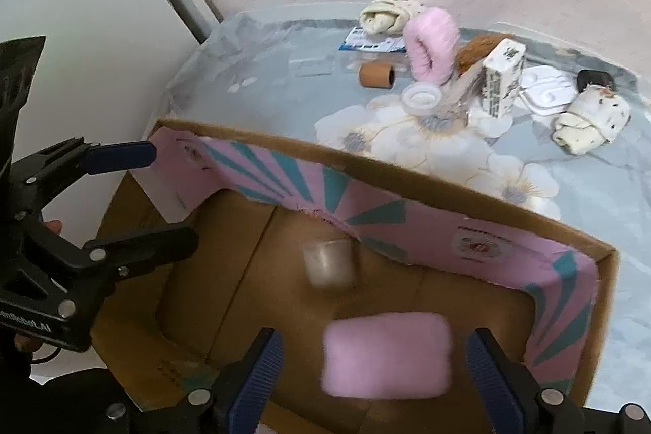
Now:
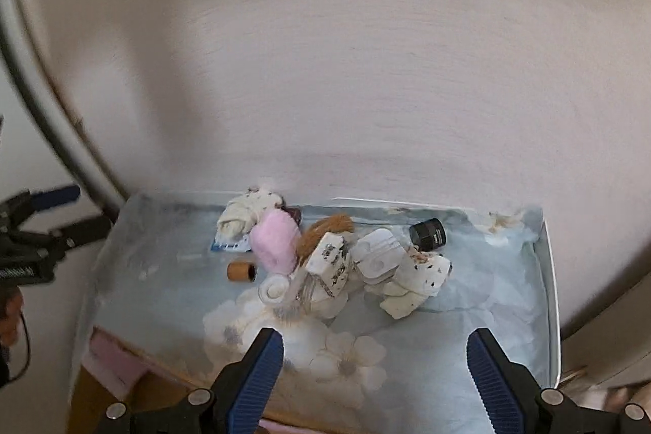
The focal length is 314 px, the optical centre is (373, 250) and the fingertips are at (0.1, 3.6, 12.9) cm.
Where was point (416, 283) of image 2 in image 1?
[599, 119]
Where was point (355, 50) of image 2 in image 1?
out of view
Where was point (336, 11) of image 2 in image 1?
out of view
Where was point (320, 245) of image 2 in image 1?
[500, 47]
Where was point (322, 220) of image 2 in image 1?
[489, 35]
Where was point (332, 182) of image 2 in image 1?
[500, 4]
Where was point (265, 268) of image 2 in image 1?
[412, 73]
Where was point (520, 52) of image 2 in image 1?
out of view
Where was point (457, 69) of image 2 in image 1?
out of view
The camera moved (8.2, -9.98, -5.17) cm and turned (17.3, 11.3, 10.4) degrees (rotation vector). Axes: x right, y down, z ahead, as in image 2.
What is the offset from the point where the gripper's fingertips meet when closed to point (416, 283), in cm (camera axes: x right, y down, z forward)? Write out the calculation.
In image 1: (599, 119)
Lens distortion: too large to triangulate
Estimated depth ~ 32.8 cm
Right of the camera = (x - centre x) * depth / focal length = (416 - 373) * 32.8 / 314 = 4.5 cm
Down from the camera = (y - centre y) * depth / focal length = (283 - 250) * 32.8 / 314 = 3.4 cm
Offset = (right, down, depth) - fingertips = (4.5, 3.4, 32.8) - (0.1, 3.6, 12.9) = (4.4, -0.2, 19.9) cm
Would closing now pinch that exact spot? no
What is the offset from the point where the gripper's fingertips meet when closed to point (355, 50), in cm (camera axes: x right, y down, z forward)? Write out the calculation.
In image 1: out of view, so can't triangulate
Estimated depth ~ 20.5 cm
Right of the camera ~ -1.4 cm
Down from the camera ~ -15.3 cm
Offset = (right, down, depth) - fingertips = (-1.4, -15.3, 20.5) - (0.1, 3.6, 12.9) = (-1.5, -18.9, 7.6) cm
Would closing now pinch that exact spot? no
